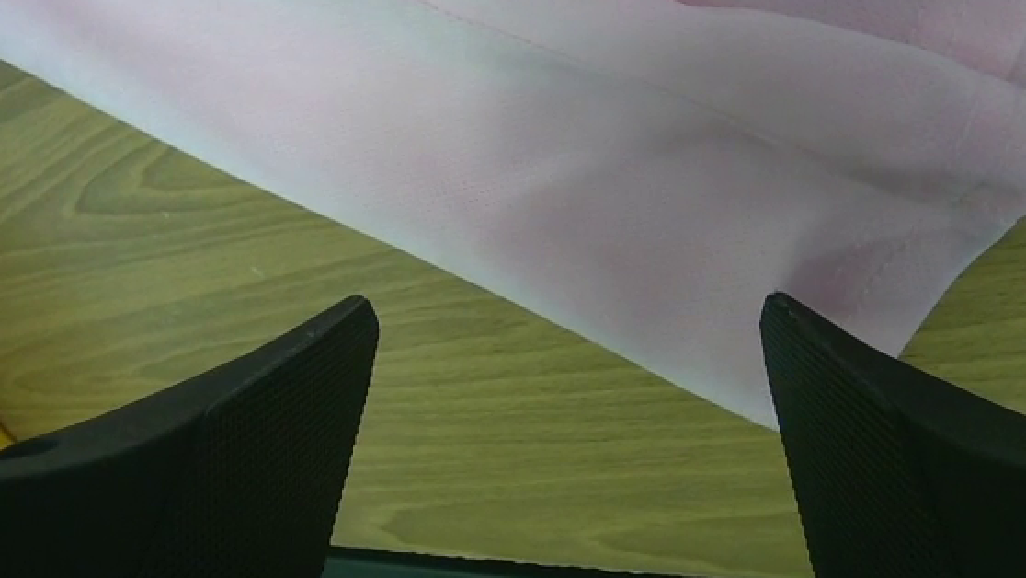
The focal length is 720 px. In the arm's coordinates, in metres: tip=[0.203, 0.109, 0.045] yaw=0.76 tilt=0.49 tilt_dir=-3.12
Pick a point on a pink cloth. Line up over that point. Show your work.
Pink cloth: pixel (655, 50)
Spot straight below the gripper: (616, 232)
Gap right in the image ~ 0.009 m
Gap up in the image ~ 0.046 m
Image right, in the arm's axes = (cos(yaw), sin(yaw)) = (cos(0.76), sin(0.76)) = (0.725, 0.689)
Image up, in the arm's axes = (-sin(yaw), cos(yaw)) = (-0.689, 0.725)
Move = gap right * image right + gap up * image up = 0.009 * (0.725, 0.689) + 0.046 * (-0.689, 0.725) = (-0.025, 0.040) m
Target = tip + move = (0.203, 0.109) + (-0.025, 0.040) = (0.178, 0.149) m
Length of the move = sqrt((-0.025)**2 + 0.040**2) = 0.047 m
Lined up before moving (within 0.02 m)? 0.047 >= 0.02, so no
